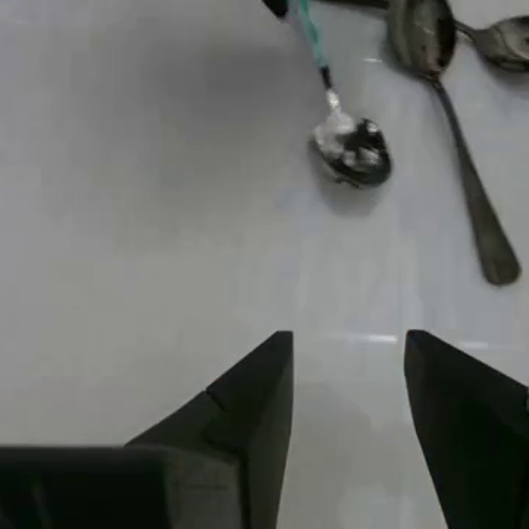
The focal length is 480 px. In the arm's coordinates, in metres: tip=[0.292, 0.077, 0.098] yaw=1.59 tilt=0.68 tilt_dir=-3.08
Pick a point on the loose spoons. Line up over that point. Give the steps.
Loose spoons: at (351, 152)
Where the gripper would land: (335, 384)
Gap right in the image: about 0.010 m
Gap up in the image: about 0.108 m
Image right, in the arm's axes = (cos(yaw), sin(yaw)) = (cos(1.59), sin(1.59)) = (-0.019, 1.000)
Image up, in the arm's axes = (-sin(yaw), cos(yaw)) = (-1.000, -0.019)
Move = gap right * image right + gap up * image up = 0.010 * (-0.019, 1.000) + 0.108 * (-1.000, -0.019) = (-0.108, 0.008) m
Target = tip + move = (0.292, 0.077) + (-0.108, 0.008) = (0.184, 0.085) m
Length of the move = sqrt((-0.108)^2 + 0.008^2) = 0.108 m
Lined up already (within 0.02 m)? 0.108 >= 0.02, so no
